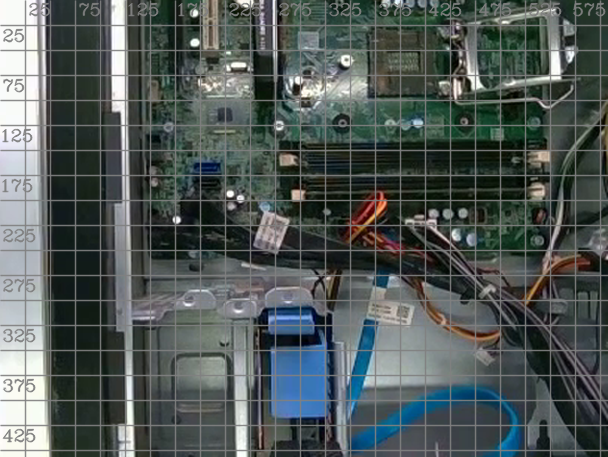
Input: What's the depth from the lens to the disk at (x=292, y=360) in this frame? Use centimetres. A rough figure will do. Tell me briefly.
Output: About 22 cm.
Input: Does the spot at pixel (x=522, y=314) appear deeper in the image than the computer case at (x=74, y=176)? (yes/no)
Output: yes
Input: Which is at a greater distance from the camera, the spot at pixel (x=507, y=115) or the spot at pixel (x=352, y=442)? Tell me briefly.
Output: Probably the spot at pixel (x=507, y=115).
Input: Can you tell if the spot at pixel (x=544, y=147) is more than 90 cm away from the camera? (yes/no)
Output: no
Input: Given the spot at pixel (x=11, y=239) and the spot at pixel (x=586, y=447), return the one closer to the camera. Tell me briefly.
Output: That would be the spot at pixel (x=586, y=447).
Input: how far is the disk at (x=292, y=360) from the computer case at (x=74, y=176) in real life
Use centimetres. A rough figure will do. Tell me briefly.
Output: I'd say 10 cm.
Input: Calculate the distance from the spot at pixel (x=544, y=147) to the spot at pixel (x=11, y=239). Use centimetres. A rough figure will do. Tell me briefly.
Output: Straight line: 33 cm.
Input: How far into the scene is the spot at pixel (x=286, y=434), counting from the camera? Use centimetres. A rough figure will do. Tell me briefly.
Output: Roughly 22 cm.
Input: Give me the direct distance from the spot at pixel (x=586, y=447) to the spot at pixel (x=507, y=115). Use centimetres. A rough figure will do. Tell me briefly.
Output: Approximately 20 cm.
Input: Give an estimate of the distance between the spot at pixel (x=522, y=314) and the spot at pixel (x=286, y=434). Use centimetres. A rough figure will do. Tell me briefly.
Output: My estimate is 14 cm.
